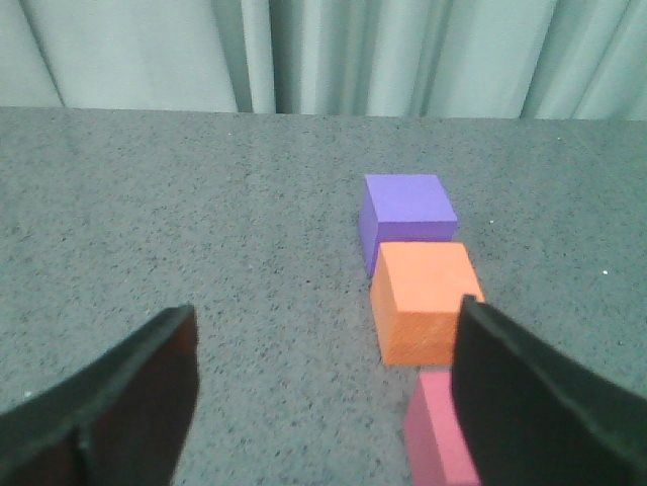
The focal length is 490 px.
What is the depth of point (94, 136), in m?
0.533
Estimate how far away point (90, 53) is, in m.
0.545
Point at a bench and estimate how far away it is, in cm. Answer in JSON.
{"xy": [202, 223], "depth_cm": 43.8}
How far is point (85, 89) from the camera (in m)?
0.573
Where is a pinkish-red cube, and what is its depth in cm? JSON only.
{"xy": [440, 434], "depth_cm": 24.2}
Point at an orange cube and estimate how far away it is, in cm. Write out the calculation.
Position in the image: (424, 304)
Endpoints: (427, 242), (427, 363)
Span in pixels = 363 - 242 = 121 px
Actual span ≈ 8.2 cm
Distance = focal length * actual span / span in pixels = 490 * 8.2 / 121 = 33.2 cm
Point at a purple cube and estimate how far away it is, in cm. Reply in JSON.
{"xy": [407, 213], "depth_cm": 37.2}
